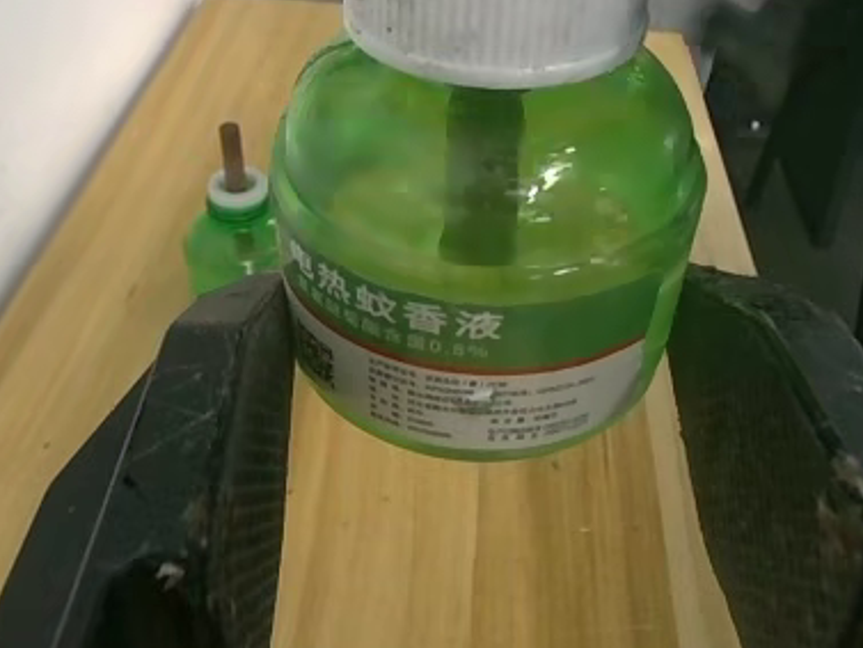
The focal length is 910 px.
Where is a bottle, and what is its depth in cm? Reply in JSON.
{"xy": [491, 177], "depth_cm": 7.4}
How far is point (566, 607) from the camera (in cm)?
26.3
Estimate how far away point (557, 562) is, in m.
0.274
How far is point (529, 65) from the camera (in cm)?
7.0
